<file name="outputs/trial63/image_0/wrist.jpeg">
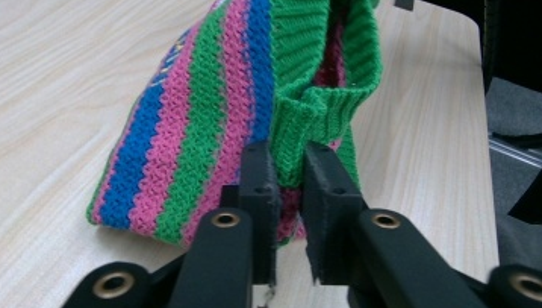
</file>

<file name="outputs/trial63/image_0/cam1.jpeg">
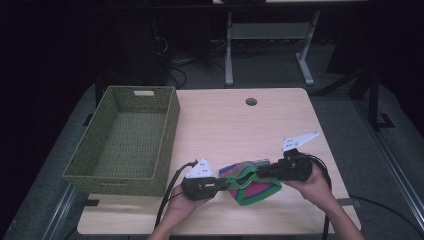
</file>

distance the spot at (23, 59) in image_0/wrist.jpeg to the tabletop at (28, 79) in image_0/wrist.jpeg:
2.2cm
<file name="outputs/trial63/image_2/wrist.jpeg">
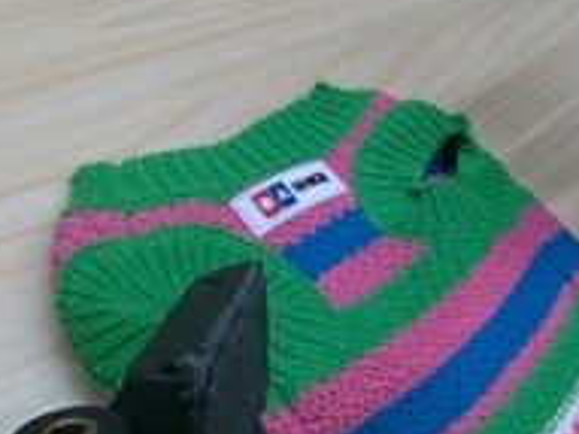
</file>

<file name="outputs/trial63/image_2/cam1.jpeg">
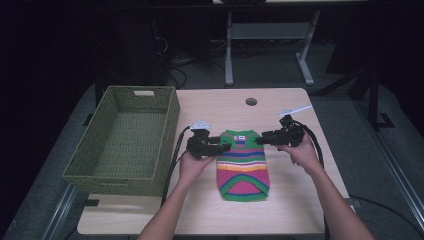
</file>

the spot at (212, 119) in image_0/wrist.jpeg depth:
11.5cm
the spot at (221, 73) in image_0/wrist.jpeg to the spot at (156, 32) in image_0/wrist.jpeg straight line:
17.3cm
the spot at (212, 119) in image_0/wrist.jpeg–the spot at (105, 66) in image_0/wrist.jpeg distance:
14.8cm
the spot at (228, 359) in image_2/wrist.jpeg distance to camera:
8.2cm
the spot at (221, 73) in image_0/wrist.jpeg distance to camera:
11.3cm
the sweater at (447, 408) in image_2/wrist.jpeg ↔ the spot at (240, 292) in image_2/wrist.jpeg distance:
9.4cm
